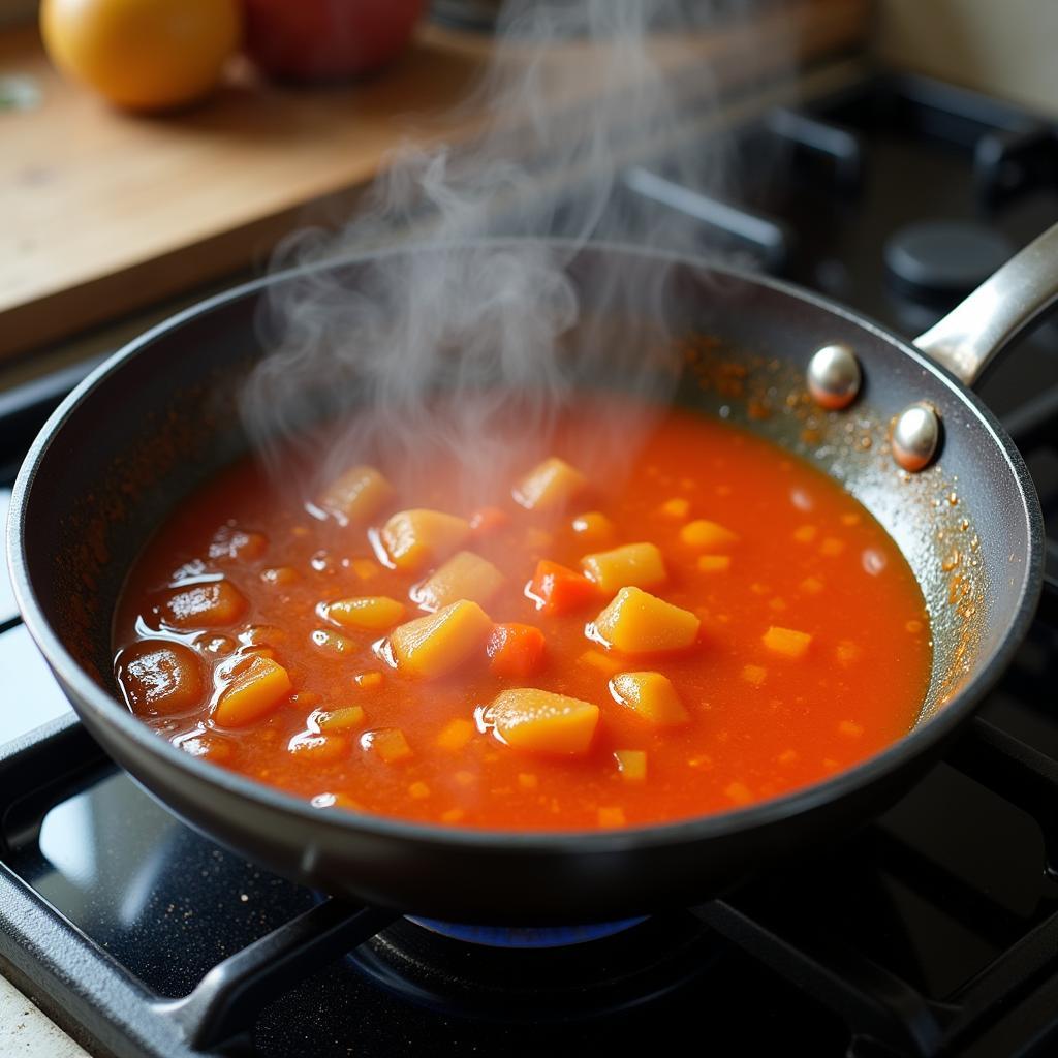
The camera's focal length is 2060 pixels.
> Figure out the length of the burner cap near (943,257). A rough figure will do.
5 cm
> what length is the pineapple chunk near (543,720)
A rough figure will do.
3 cm
> Can u tell how long the pan rim near (526,838) is
A rough figure will do.
24 cm
> How far apart, point to point, are the orange carrot piece near (560,588) and the pineapple chunk near (543,720)? A rough figure will do.
7 cm
> Please compare the pineapple chunk near (543,720) and the pan rim near (526,838) and say which is nearer to the camera.
the pan rim
